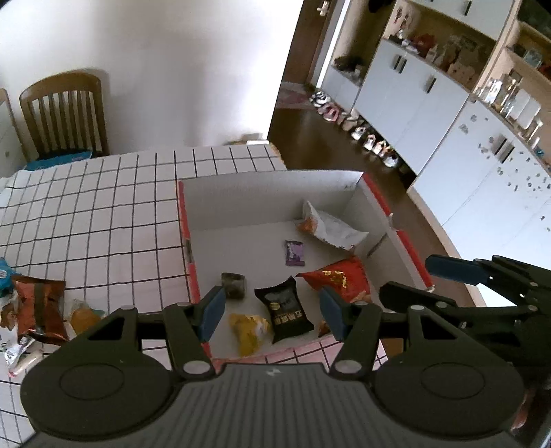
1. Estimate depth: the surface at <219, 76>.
Around 93.7 cm
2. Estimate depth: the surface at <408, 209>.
Around 175.5 cm
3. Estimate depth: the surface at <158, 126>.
Around 102.6 cm
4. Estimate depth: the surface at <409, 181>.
Around 188.6 cm
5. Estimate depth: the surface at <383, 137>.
Around 199.6 cm
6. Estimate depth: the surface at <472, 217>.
Around 131.9 cm
